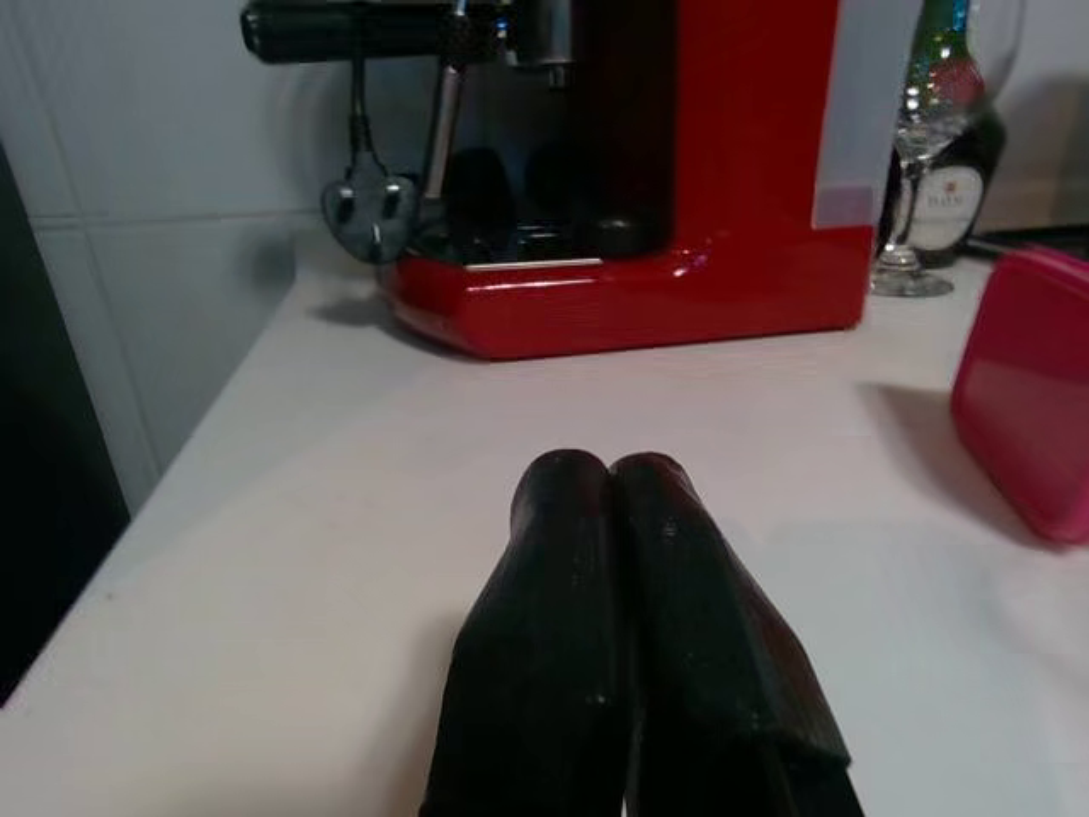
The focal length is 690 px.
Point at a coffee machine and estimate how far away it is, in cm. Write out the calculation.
Position in the image: (693, 205)
Endpoints: (344, 179), (882, 179)
Apparent size = 882 - 344 = 538 px
Physical size: about 25.8 cm
Distance from the camera = focal length * physical size / apparent size = 690 * 25.8 / 538 = 33.1 cm
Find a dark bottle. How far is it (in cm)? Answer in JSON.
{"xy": [955, 186], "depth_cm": 43.7}
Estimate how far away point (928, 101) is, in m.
0.40
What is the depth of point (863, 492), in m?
0.21
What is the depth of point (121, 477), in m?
0.55
